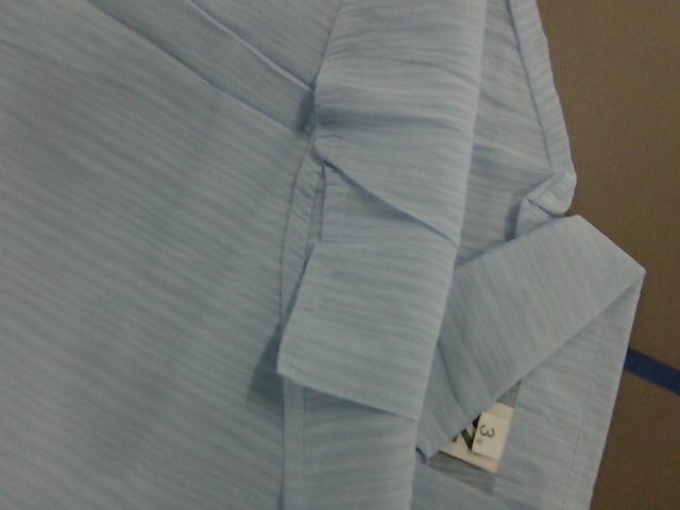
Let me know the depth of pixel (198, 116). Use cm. approximately 19.7 centimeters
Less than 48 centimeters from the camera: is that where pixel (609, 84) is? yes
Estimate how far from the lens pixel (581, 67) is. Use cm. approximately 23.2 centimeters
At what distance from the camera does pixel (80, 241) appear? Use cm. approximately 18.0 centimeters
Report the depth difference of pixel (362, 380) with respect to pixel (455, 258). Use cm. approximately -3.0 centimeters
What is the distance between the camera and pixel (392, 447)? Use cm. approximately 17.0 centimeters
